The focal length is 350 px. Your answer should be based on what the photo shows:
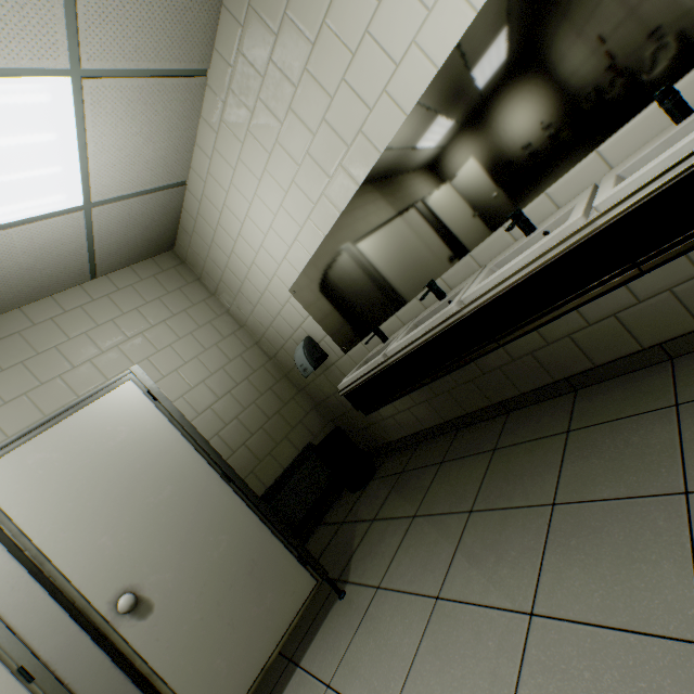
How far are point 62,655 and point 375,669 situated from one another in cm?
139

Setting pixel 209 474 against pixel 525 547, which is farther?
pixel 209 474

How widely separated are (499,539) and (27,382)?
359 centimetres

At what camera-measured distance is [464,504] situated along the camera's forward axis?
6.82 feet

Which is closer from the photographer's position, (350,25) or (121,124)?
(350,25)

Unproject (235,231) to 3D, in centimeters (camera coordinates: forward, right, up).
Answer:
(324, -104, 108)

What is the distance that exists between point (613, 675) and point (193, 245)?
4.19 meters

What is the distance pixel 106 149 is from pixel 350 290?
6.44 feet

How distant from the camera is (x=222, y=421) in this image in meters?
3.46

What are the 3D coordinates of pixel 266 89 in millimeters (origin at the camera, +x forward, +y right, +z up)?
(2314, -539, 1718)

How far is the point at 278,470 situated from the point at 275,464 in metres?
0.06

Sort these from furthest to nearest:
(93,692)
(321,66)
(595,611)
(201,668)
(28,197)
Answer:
(28,197) > (321,66) > (201,668) > (93,692) > (595,611)

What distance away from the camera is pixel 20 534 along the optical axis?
63.8 inches

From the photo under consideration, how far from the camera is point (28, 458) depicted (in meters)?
1.75

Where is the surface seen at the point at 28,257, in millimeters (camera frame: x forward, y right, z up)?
(2648, -2429, 683)

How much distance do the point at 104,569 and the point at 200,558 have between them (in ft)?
1.45

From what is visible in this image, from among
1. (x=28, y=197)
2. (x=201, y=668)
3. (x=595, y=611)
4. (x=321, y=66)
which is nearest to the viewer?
(x=595, y=611)

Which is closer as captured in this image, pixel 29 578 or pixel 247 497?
pixel 29 578

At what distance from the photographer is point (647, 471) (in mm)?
1408

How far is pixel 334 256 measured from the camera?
8.98 feet

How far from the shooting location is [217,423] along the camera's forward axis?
11.3ft

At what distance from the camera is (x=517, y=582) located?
1.43 meters

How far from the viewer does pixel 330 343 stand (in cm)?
332
